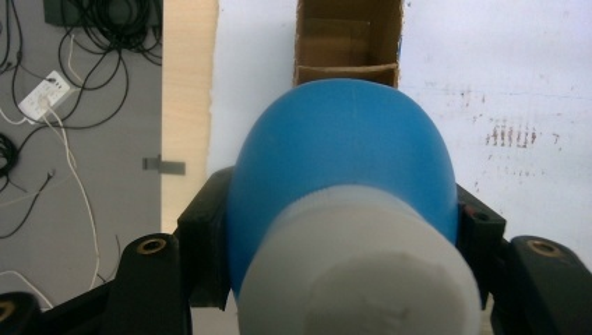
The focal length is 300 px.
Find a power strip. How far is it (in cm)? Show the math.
Position in the image: (42, 105)
Edge pixels: (35, 86), (55, 106)
Apparent size = sqrt((55 - 35)^2 + (106 - 86)^2) = 28 px
Physical size ≈ 10.8 cm
Distance from the camera = focal length * physical size / apparent size = 300 * 10.8 / 28 = 115.7 cm
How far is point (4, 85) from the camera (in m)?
1.212
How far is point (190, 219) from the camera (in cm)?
7.4
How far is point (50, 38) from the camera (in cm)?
117.3
